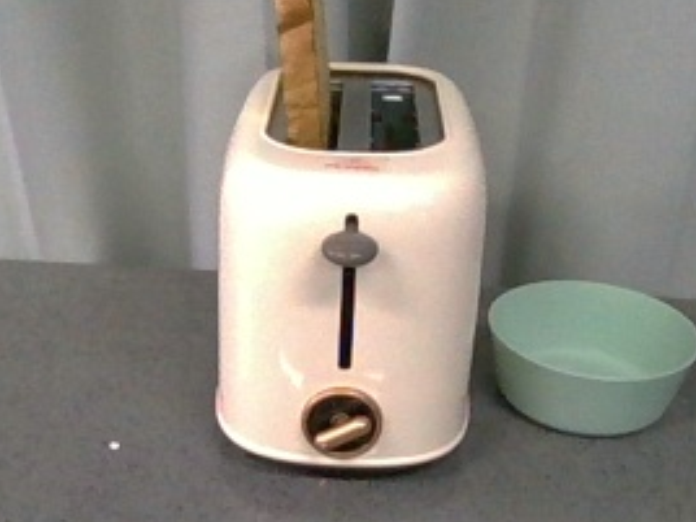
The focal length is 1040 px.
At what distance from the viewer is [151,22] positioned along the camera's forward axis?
72.5cm

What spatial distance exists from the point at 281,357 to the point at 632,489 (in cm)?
20.0

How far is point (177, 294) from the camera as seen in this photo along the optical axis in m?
0.74

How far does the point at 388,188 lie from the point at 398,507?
162 mm

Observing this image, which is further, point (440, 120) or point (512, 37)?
point (512, 37)

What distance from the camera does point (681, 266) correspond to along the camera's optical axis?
76.3 centimetres

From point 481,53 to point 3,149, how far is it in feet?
1.09

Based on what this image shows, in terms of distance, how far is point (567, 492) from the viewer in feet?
1.76

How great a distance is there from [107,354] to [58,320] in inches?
2.63

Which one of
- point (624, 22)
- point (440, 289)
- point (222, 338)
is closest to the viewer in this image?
point (440, 289)

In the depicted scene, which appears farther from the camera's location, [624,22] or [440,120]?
[624,22]

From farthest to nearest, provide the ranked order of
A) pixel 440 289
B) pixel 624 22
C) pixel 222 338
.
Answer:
pixel 624 22 > pixel 222 338 > pixel 440 289

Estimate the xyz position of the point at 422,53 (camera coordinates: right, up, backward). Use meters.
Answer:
(0.046, 0.130, -0.693)

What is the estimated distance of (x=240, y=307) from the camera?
1.655ft

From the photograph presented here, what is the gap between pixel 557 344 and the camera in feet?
2.19

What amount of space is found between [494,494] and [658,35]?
325 millimetres

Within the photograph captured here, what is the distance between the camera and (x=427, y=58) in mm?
696

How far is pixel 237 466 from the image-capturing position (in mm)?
546

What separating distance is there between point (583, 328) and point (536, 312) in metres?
0.03

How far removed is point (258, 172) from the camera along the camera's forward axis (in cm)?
48.3

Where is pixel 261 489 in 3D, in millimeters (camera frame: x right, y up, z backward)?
(-45, -118, -526)

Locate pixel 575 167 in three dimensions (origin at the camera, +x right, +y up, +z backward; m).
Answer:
(0.155, 0.062, -0.739)

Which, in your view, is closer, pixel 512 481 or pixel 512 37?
pixel 512 481
